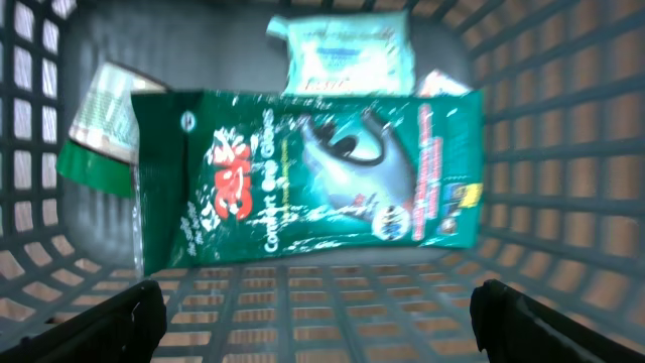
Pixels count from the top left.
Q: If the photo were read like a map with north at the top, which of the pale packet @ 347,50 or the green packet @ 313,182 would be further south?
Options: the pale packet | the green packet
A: the green packet
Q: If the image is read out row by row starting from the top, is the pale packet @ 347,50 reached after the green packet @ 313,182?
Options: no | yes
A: no
